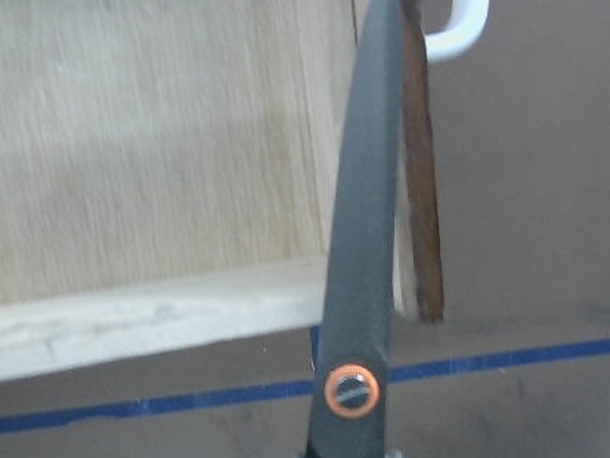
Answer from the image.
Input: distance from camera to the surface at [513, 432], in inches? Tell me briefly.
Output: Looking through the camera, the surface at [513, 432] is about 16.7 in away.
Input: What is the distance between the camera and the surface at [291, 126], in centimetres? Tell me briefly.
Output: The distance from the camera to the surface at [291, 126] is 30.1 cm.
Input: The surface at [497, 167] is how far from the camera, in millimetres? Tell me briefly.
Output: The camera sees the surface at [497, 167] at a depth of 397 mm.
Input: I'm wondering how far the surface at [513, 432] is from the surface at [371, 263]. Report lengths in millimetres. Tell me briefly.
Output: Straight-line distance, the surface at [371, 263] to the surface at [513, 432]: 325 mm.
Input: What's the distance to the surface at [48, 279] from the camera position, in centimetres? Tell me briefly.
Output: The camera sees the surface at [48, 279] at a depth of 29.9 cm.
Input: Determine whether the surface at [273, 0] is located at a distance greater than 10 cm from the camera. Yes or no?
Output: Yes
